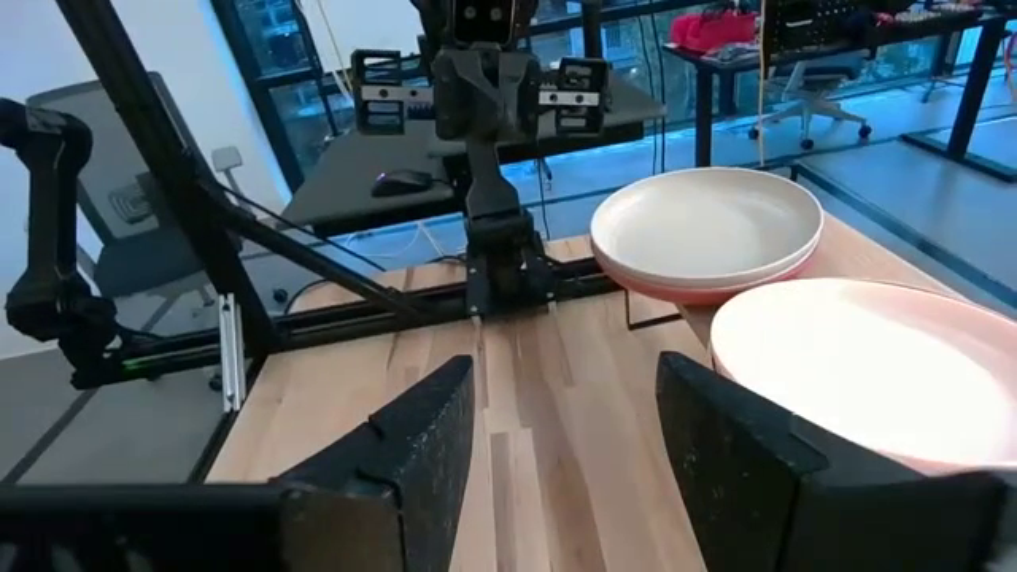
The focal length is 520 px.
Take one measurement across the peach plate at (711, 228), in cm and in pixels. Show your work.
True span ≈ 18.9 cm
Edge pixels: (591, 228), (820, 228)
Apparent span = 820 - 591 = 229 px
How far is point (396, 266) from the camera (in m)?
0.913
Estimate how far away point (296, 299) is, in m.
0.840
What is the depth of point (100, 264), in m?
2.006
